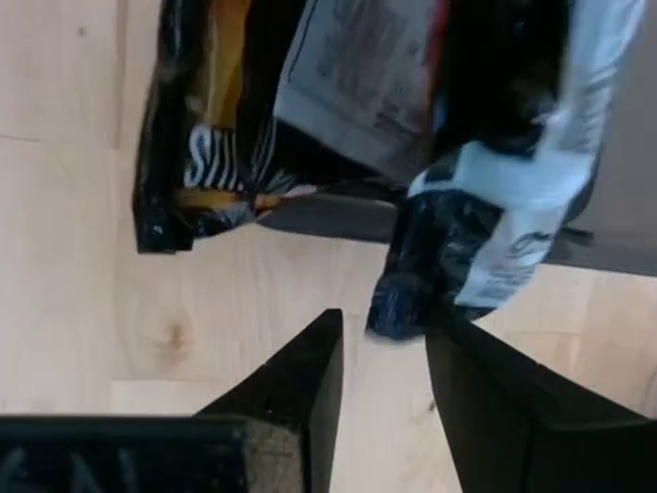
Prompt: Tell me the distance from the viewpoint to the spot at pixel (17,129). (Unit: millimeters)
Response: 167 mm

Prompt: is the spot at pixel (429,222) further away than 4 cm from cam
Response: yes

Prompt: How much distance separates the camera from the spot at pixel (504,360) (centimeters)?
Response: 7.4 cm

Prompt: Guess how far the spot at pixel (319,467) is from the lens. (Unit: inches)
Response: 2.8 in

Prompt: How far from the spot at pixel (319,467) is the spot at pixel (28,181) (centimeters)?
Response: 16.4 cm

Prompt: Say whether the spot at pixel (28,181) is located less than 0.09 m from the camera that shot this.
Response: no

